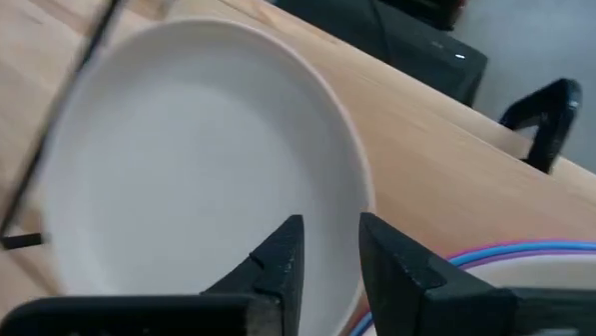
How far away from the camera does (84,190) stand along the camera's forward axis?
19.7cm

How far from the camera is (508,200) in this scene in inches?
6.03

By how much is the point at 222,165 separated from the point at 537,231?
0.167 m

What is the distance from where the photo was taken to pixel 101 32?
0.186 metres

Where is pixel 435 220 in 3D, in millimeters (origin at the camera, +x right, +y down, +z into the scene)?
(69, 26, 161)

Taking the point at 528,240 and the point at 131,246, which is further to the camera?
the point at 131,246

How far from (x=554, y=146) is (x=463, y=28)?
39.50 inches

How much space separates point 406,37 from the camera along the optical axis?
67.1cm

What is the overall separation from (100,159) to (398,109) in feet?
0.579

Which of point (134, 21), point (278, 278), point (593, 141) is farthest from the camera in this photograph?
point (593, 141)

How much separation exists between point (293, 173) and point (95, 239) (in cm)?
12.9

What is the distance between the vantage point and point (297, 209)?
18.0 cm

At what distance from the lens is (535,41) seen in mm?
1016

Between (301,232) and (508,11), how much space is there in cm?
127.3

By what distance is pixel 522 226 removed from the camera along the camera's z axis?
0.151m

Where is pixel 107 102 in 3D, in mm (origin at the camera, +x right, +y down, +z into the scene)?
(-110, -38, 187)

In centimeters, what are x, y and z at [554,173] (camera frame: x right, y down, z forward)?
(21.5, 0.5, 26.6)

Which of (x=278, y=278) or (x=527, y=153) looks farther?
(x=527, y=153)

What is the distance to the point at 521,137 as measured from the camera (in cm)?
27.7

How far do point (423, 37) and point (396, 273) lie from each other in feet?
2.299

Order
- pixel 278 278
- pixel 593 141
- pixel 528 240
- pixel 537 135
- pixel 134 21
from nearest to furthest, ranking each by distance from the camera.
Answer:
pixel 278 278 < pixel 528 240 < pixel 537 135 < pixel 134 21 < pixel 593 141

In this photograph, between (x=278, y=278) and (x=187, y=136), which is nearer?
(x=278, y=278)

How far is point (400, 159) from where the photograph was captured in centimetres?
16.7
